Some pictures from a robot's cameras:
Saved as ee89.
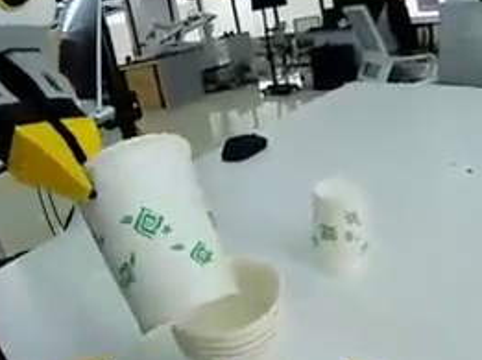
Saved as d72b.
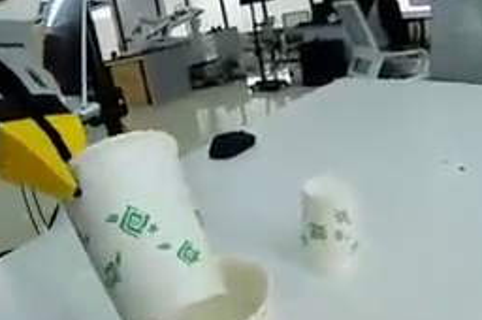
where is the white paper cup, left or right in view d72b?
left
